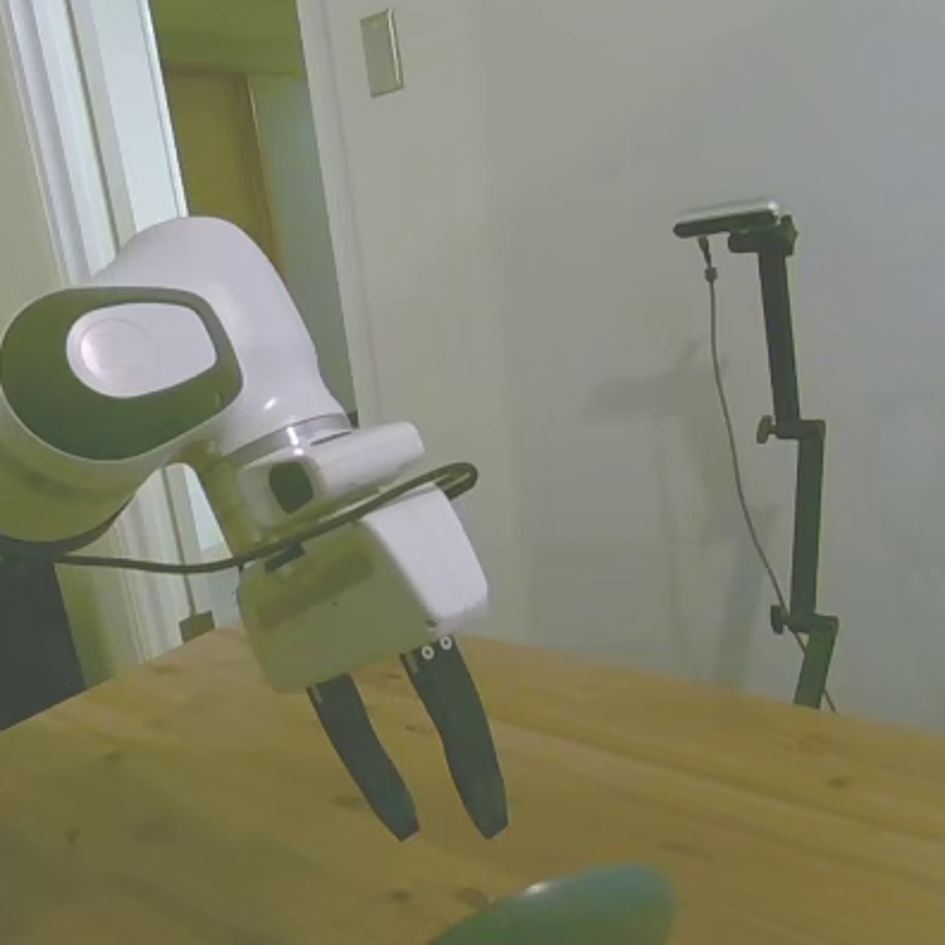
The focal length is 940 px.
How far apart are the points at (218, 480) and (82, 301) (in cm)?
11.1
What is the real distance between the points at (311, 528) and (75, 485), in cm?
11.2
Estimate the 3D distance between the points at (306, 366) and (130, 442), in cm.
11.3
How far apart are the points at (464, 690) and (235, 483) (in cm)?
15.5
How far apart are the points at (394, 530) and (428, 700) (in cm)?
9.1
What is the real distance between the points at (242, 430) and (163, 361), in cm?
5.8
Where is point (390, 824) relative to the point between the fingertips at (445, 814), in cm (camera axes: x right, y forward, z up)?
-3.0, 2.5, -1.4
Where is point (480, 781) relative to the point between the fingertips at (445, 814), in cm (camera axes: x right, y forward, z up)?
1.7, -4.0, 3.0
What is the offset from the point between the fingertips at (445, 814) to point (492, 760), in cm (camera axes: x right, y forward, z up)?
2.3, -3.4, 3.9
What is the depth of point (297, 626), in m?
0.521
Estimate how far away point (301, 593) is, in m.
0.511
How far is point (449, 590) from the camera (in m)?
0.423
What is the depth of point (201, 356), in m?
0.443
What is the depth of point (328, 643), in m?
0.499
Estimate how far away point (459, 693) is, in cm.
45.8
